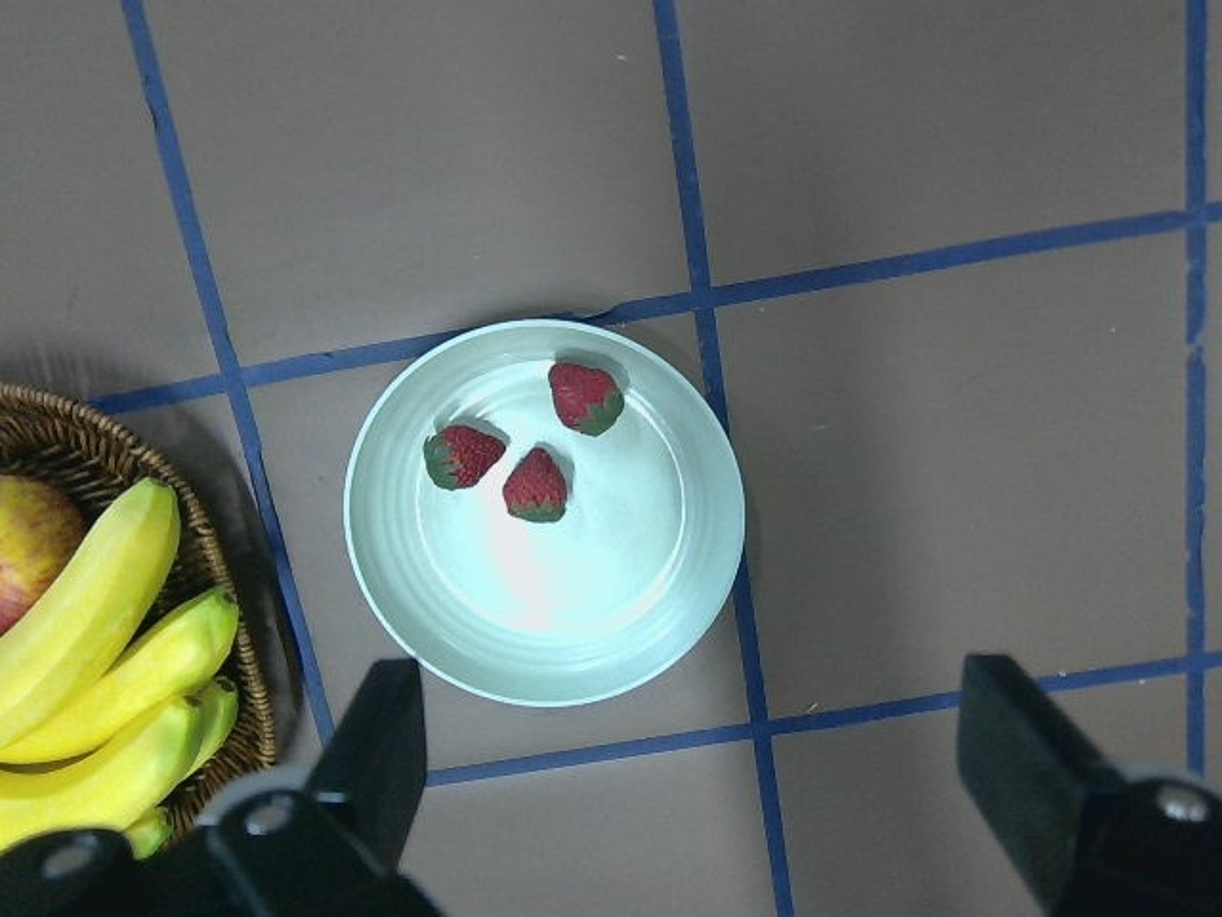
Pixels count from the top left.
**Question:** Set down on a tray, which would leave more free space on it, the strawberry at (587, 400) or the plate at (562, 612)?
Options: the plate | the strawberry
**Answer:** the strawberry

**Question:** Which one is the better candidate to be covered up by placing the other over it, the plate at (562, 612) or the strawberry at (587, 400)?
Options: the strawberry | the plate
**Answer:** the strawberry

